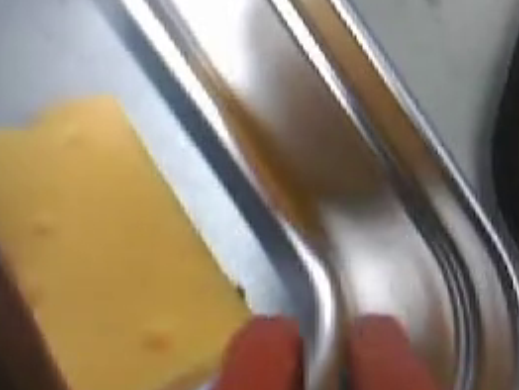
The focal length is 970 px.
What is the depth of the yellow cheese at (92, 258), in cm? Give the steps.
True size ≈ 3.2 cm
Edges: (21, 296), (182, 212)
Size in the image = √((182 - 21)² + (296 - 212)²) = 182 px
Depth = focal length × true size / size in the image = 970 × 3.2 / 182 = 17.1 cm
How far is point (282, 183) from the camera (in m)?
0.22
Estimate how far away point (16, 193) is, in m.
0.19
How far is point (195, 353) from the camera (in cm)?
16.6
